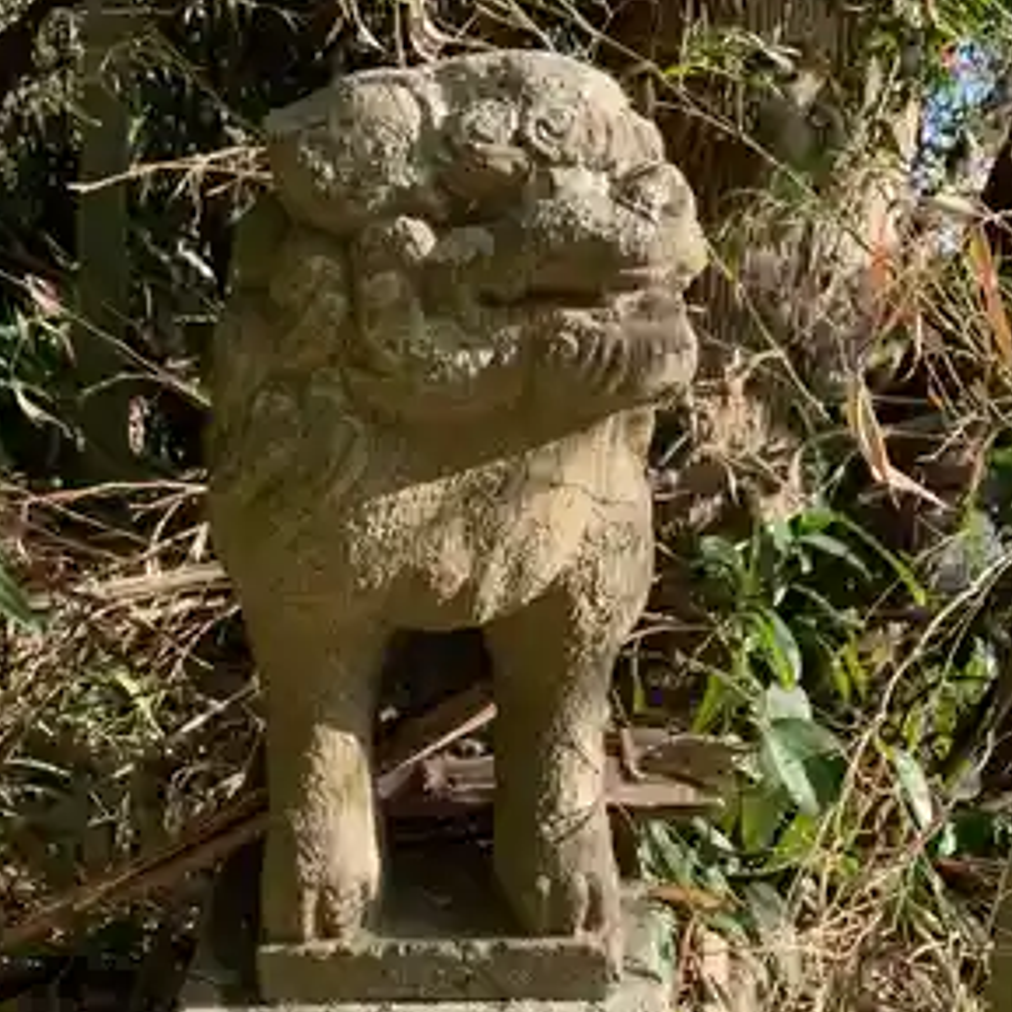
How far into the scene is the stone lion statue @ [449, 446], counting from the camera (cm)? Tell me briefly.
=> Measured from the camera, the stone lion statue @ [449, 446] is 156.0 centimeters away.
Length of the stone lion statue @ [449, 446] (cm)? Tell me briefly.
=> From one end to the other, the stone lion statue @ [449, 446] is roughly 50.0 centimeters.
